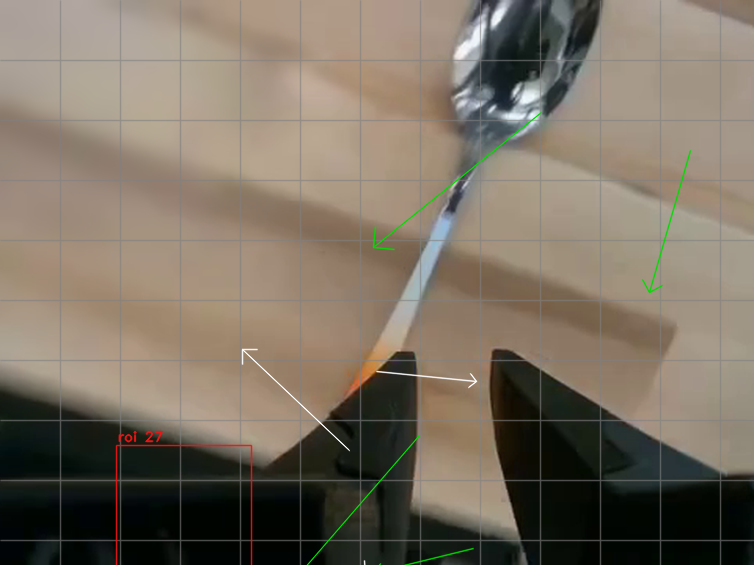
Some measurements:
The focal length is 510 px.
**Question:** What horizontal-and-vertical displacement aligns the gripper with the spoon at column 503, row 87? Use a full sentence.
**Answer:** To center the spoon at column 503, row 87 on the tool axis, the gripper moves 1.7 centimetres to the right and 5.7 centimetres up.

